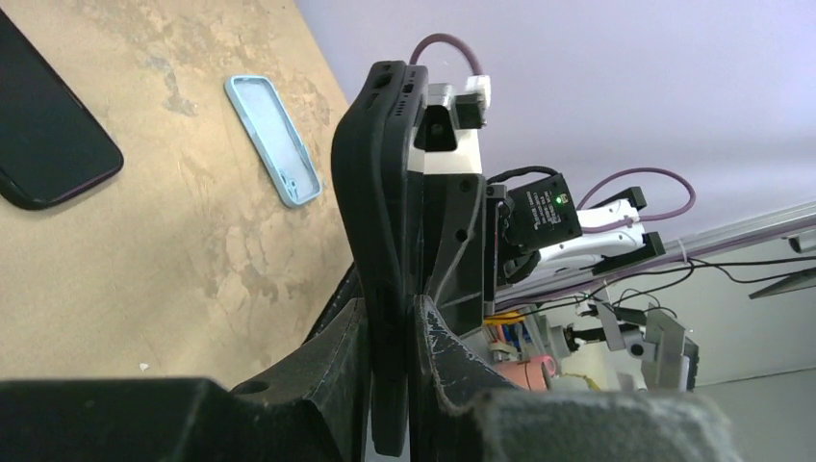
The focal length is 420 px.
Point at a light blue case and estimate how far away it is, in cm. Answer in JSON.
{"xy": [250, 89], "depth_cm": 46.4}
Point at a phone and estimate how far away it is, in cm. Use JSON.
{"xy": [61, 154], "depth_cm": 25.6}
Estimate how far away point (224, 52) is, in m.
0.45
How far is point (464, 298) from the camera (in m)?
0.26
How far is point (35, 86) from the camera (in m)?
0.26
